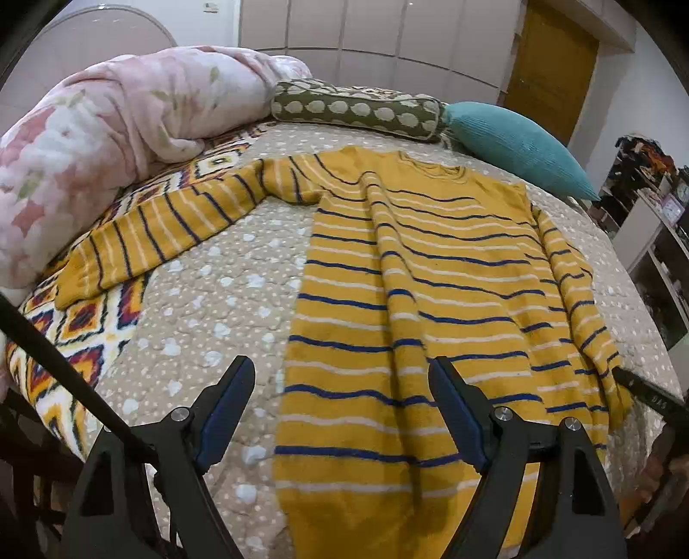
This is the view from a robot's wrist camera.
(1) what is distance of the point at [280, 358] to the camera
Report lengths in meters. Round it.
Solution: 0.20 meters.
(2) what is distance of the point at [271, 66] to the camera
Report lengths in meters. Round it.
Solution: 0.51 meters.
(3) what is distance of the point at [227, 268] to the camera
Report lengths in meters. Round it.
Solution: 0.25 meters.
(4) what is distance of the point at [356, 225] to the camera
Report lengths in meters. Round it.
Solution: 0.29 meters.
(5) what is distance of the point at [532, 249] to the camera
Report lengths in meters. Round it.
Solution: 0.31 meters.
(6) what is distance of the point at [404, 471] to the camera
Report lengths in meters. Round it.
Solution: 0.14 meters.
